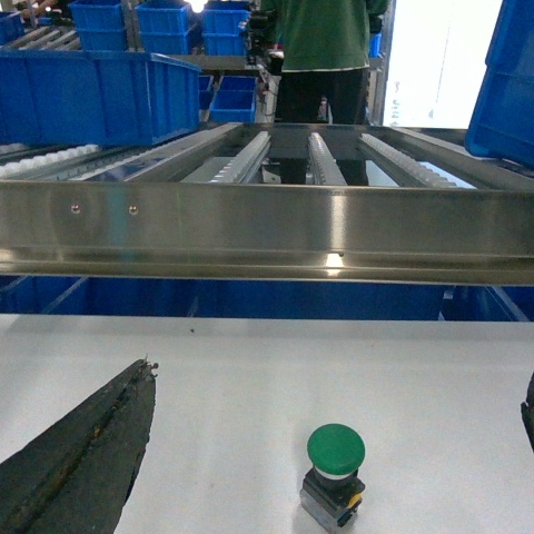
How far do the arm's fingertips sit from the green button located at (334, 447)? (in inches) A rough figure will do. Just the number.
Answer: 9
